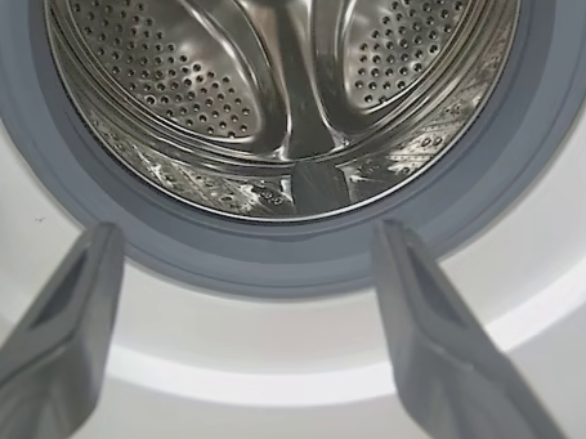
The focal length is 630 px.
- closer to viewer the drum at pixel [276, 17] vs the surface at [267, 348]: surface at [267, 348]
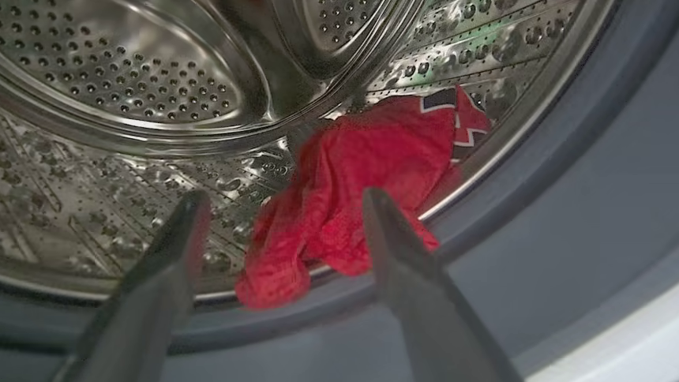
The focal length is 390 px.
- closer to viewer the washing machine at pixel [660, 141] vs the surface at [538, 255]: washing machine at pixel [660, 141]
